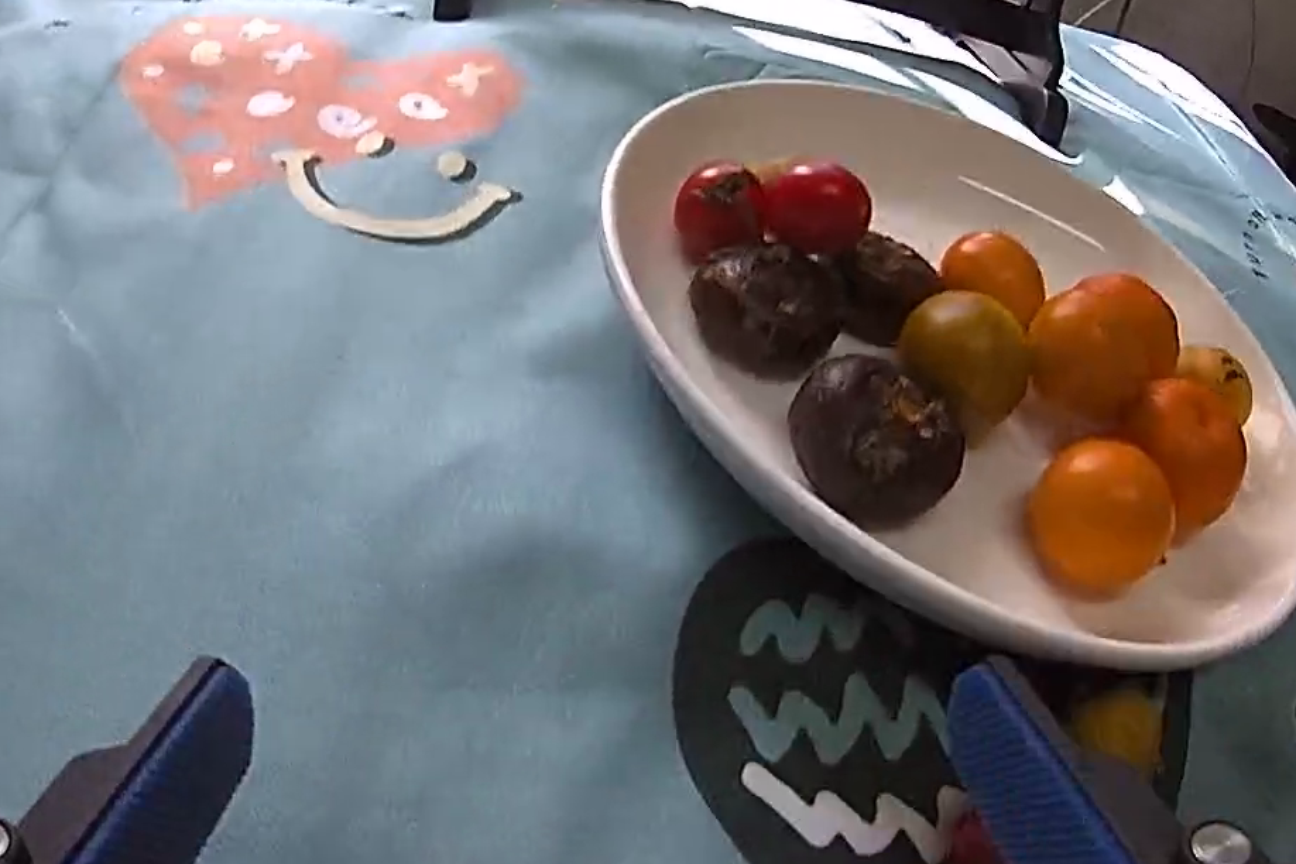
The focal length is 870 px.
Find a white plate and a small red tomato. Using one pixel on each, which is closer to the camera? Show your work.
White plate: pixel (938, 172), depth ≈ 32.7 cm
Small red tomato: pixel (719, 205), depth ≈ 24.2 cm
Comparison: 24.2 < 32.7
Closer to the camera: small red tomato
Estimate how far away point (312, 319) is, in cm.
22.2
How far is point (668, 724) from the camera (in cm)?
16.9
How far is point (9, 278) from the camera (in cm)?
20.4
